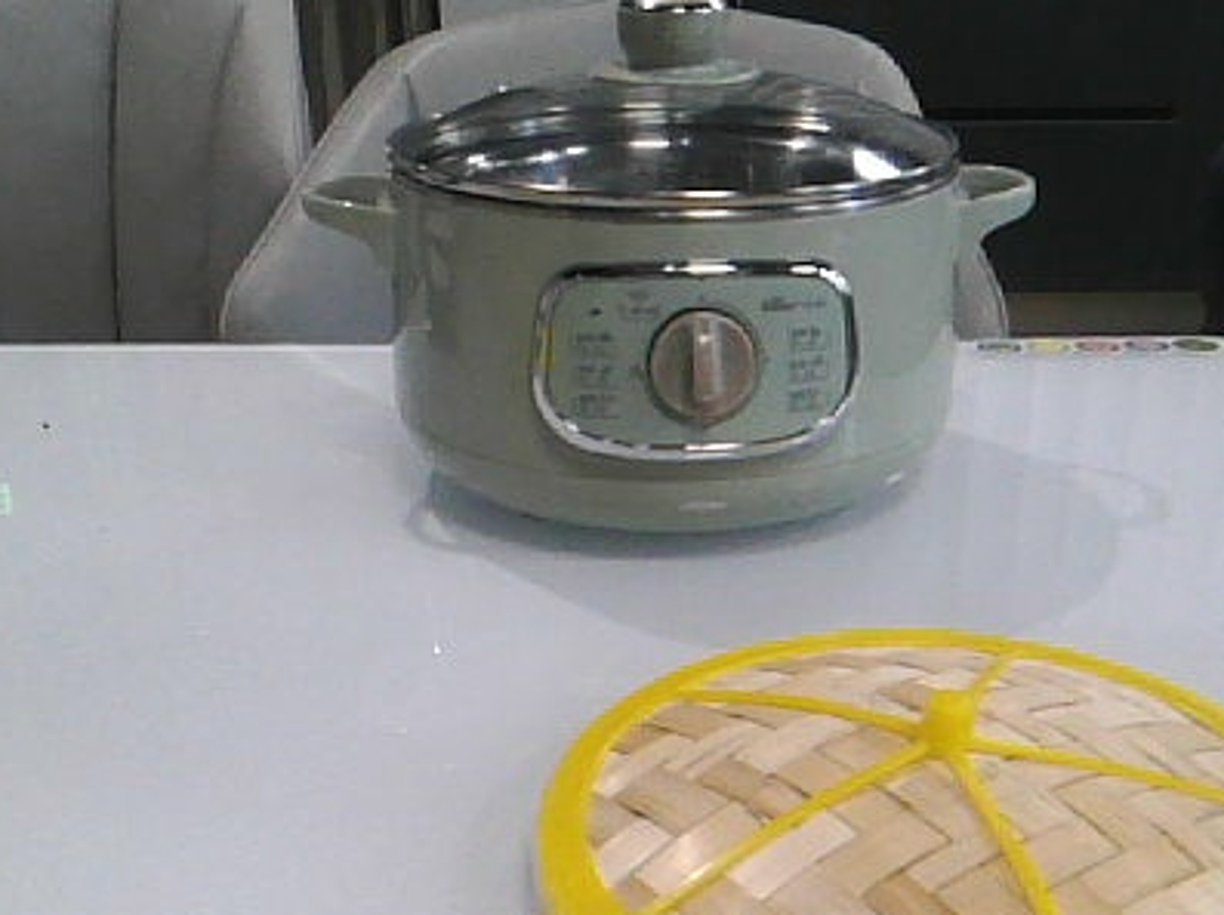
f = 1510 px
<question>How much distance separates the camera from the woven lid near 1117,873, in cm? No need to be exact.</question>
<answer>37 centimetres.</answer>
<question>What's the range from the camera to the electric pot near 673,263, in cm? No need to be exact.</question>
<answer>55 centimetres.</answer>
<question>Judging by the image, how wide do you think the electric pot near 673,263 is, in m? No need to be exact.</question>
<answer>0.25 metres.</answer>
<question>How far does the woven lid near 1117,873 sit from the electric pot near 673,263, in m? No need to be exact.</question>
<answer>0.28 metres.</answer>
